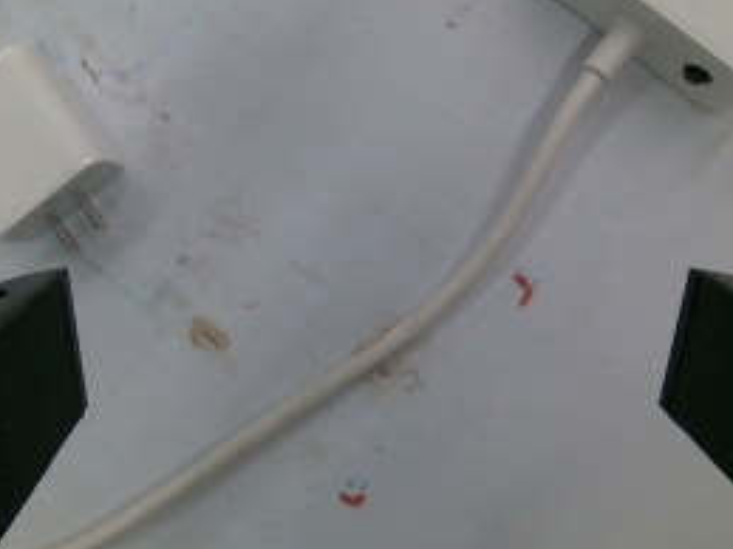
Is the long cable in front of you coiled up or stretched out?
The cable is stretched out in a gentle curve across the surface.
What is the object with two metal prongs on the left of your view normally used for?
Charging or powering electronic devices
From this vantage point, how far off is the charger seen at 18,140?
About 19.6 cm.
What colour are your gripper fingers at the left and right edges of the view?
Black
